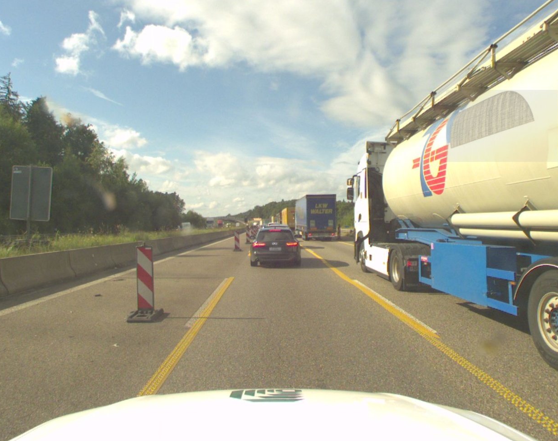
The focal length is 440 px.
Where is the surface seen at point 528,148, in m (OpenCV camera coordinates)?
(2.71, -0.77, 4.94)

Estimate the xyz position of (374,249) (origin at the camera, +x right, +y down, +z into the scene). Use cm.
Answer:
(261, 80, 1220)

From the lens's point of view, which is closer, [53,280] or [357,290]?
[357,290]

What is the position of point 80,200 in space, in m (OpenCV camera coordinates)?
(-28.78, -2.83, 62.64)

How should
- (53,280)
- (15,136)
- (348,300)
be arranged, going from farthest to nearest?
(15,136), (53,280), (348,300)

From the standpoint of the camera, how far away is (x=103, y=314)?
24.0 ft

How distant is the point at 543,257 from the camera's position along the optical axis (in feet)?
18.9

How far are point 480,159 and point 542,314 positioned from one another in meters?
2.19

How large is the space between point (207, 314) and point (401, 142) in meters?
6.44

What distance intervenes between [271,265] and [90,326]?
10011mm

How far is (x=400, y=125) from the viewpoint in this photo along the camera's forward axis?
981 cm

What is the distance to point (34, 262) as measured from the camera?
11.2 metres

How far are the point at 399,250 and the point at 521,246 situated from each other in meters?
3.69

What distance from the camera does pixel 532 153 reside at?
16.1ft

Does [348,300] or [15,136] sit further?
[15,136]

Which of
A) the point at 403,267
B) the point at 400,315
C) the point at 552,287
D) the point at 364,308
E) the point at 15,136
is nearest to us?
the point at 552,287

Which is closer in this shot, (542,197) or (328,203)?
(542,197)

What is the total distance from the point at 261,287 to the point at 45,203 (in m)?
7.32

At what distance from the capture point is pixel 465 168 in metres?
6.49

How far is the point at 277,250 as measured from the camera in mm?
15323

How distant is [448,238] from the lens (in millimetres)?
8337

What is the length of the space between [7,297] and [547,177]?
10.3m

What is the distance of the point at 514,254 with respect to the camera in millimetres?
5828
